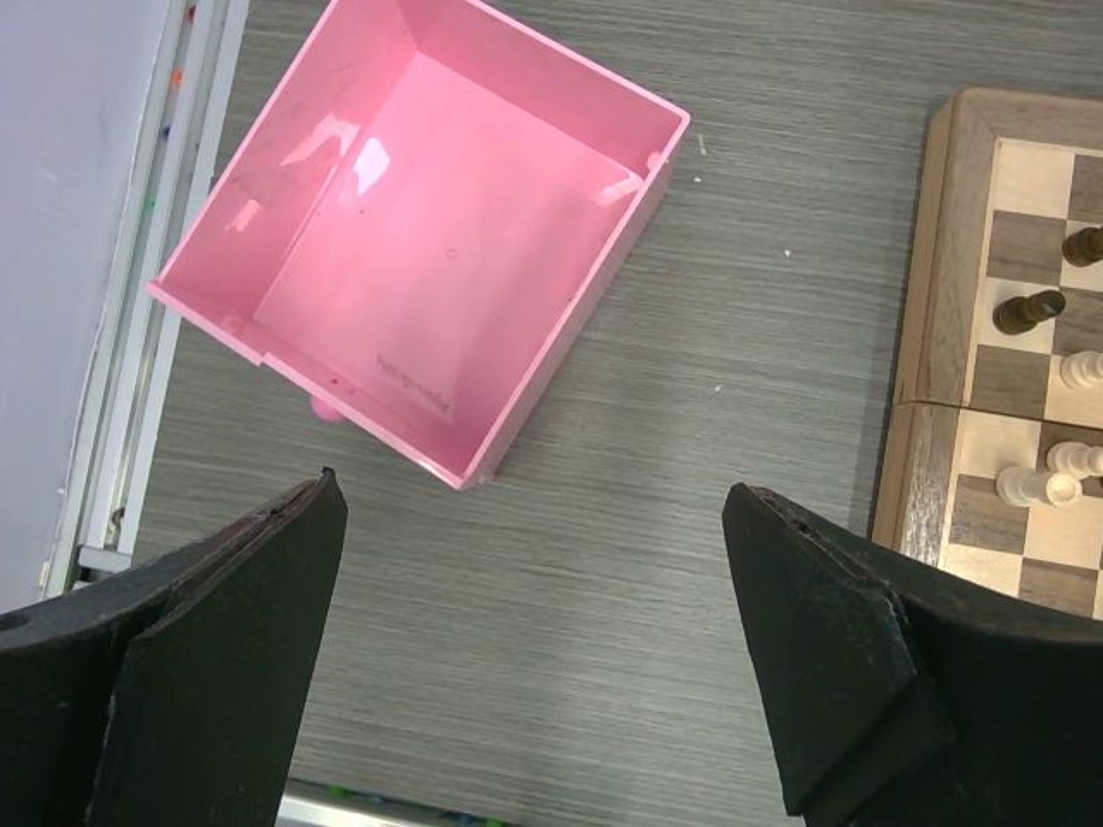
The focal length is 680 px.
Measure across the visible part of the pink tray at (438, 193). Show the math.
Physical span ≈ 16.3 cm
Edge pixels: (312, 393), (533, 34)
Span in pixels = √((533 − 312)² + (393 − 34)²) = 422 px
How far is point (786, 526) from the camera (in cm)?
11.5
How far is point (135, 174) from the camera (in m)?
0.386
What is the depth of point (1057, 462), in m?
0.273
